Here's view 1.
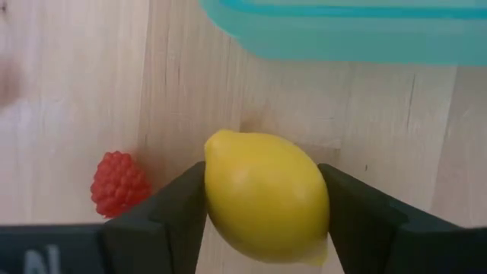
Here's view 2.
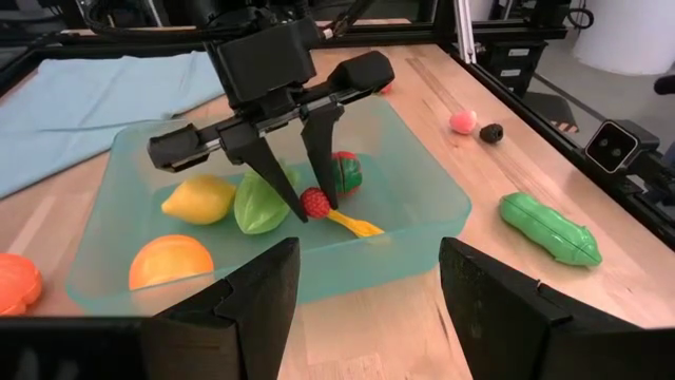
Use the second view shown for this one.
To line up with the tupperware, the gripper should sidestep right.
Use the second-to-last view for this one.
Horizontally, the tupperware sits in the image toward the right.
